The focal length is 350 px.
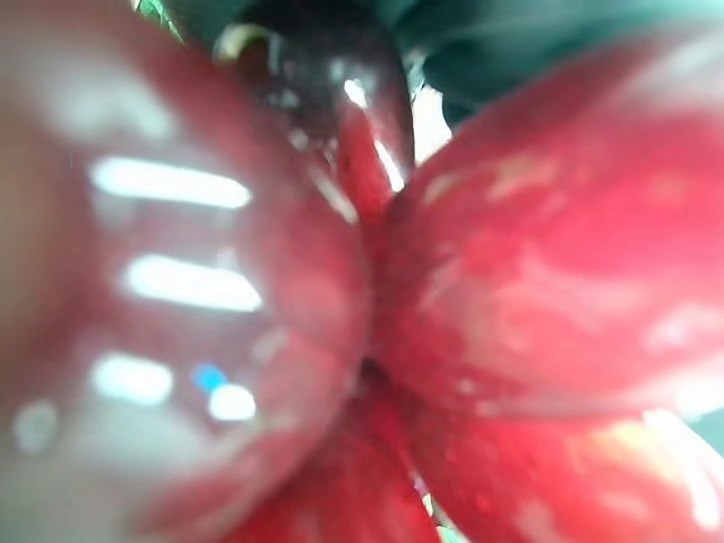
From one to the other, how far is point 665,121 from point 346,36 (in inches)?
1.88

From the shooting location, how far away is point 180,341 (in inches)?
1.45

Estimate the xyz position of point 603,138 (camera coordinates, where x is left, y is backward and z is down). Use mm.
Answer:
(-25, -38, -16)

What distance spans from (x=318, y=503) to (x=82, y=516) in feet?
0.10

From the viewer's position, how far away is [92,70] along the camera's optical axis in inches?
1.33

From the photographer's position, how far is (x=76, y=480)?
0.04m

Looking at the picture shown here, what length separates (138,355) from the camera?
37 mm

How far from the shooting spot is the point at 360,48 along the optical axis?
0.06 metres

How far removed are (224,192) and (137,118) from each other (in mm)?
10

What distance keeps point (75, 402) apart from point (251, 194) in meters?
0.03

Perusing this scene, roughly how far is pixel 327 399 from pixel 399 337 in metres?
0.02

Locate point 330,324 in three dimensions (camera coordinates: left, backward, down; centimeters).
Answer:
(0.5, -4.8, 0.4)

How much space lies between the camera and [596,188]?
0.122 feet

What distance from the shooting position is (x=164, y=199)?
3.5cm

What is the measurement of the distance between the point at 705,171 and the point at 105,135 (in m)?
0.06

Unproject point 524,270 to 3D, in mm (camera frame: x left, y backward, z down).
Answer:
(-17, -38, -2)

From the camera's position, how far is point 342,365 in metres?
0.06

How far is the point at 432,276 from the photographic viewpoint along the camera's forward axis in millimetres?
44
